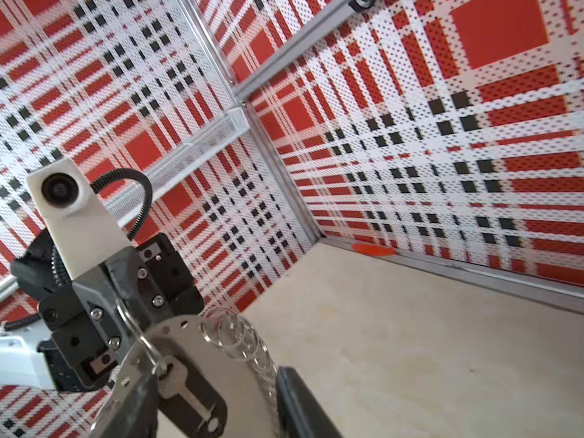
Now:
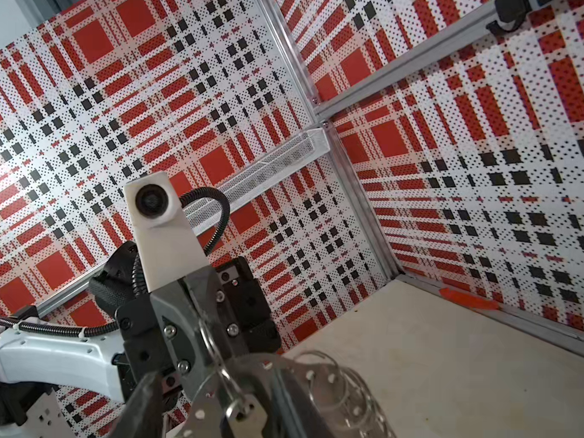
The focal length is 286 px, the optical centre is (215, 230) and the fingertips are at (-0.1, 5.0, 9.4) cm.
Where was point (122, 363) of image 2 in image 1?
[49, 348]
